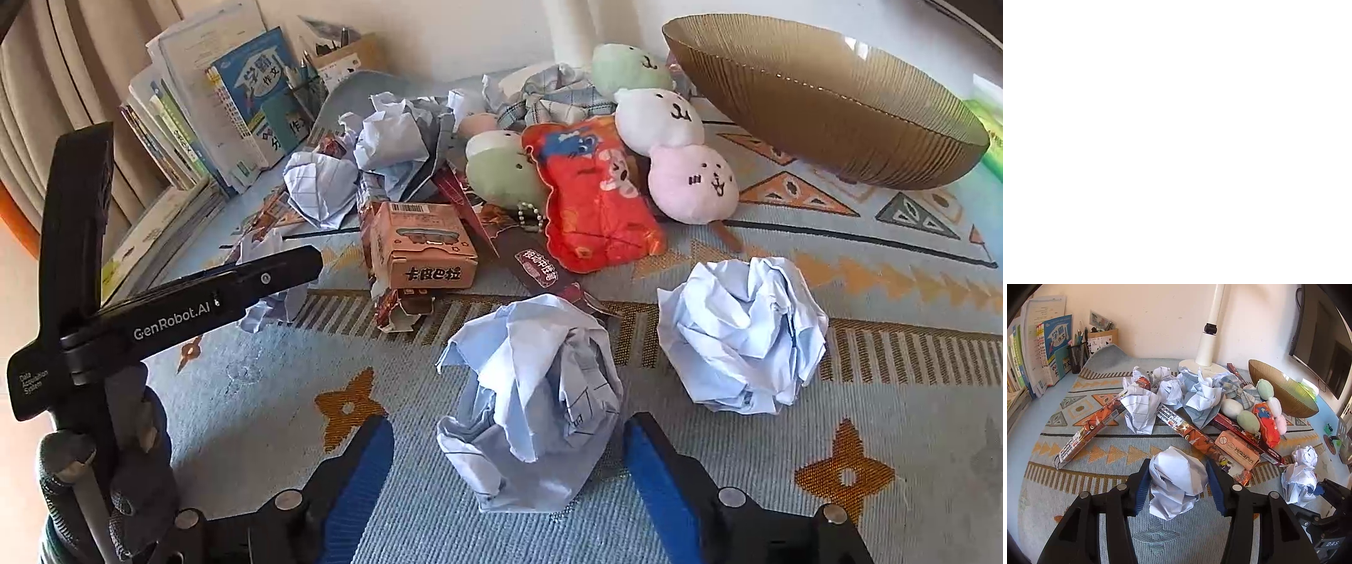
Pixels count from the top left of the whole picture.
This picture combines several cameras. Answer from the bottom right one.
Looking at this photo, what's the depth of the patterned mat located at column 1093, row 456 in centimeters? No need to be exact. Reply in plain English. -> Along the camera's viewing axis, the patterned mat located at column 1093, row 456 is 14cm out.
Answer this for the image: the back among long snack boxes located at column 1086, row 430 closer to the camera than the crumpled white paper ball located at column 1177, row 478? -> No
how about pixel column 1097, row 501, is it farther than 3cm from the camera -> Yes
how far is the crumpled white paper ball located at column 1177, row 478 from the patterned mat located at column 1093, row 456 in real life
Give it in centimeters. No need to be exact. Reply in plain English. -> The Euclidean distance from the patterned mat located at column 1093, row 456 to the crumpled white paper ball located at column 1177, row 478 measures 12cm.
